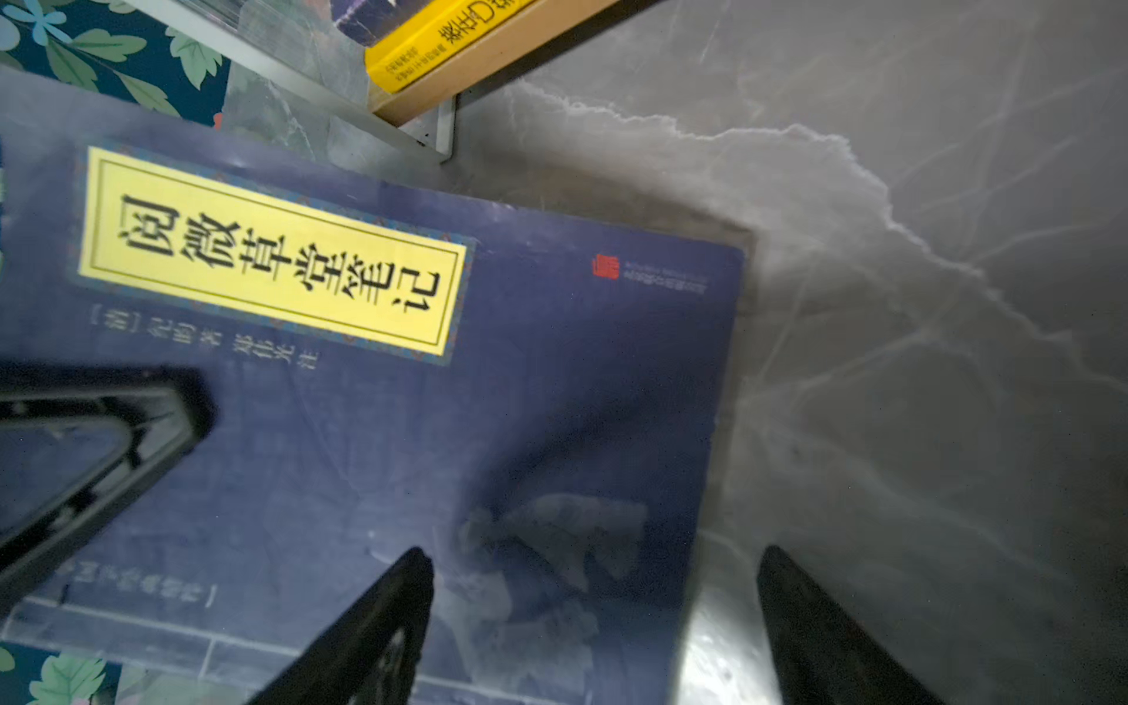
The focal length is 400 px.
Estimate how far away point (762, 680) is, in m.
0.098
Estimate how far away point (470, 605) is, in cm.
11.0
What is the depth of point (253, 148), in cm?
10.5
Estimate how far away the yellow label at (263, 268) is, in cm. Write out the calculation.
Real span ~ 3.0 cm
Edge pixels: (253, 314), (280, 198)
Span in pixels = sqrt((280 - 253)**2 + (314 - 198)**2) = 119 px
Distance = focal length * real span / span in pixels = 400 * 3.0 / 119 = 10.1 cm
